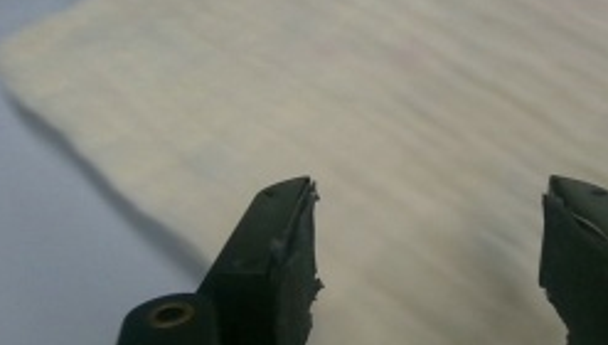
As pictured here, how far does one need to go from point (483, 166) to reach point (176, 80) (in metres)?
0.099

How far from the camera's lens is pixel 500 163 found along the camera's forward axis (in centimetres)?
14.1

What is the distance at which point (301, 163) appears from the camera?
0.154 meters

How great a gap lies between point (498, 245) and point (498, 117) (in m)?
0.039

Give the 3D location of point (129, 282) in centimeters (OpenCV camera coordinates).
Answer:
(-4.5, 2.9, 14.7)

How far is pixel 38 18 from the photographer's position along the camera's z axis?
20.0cm

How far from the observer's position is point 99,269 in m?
0.150

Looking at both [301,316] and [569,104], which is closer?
[301,316]

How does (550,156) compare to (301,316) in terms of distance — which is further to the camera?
(550,156)

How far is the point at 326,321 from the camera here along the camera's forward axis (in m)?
0.131

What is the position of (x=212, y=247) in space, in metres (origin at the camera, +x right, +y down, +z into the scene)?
(-0.023, 0.020, 0.146)

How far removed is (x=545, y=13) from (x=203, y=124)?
0.366ft

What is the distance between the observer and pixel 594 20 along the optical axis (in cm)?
15.6

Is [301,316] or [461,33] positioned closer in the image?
[301,316]

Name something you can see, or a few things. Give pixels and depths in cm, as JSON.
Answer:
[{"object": "cloth", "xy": [454, 77], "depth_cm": 15.7}]

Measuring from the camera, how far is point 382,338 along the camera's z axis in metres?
0.127

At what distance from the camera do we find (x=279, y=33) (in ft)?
0.584

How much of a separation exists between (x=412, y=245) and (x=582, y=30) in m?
0.087
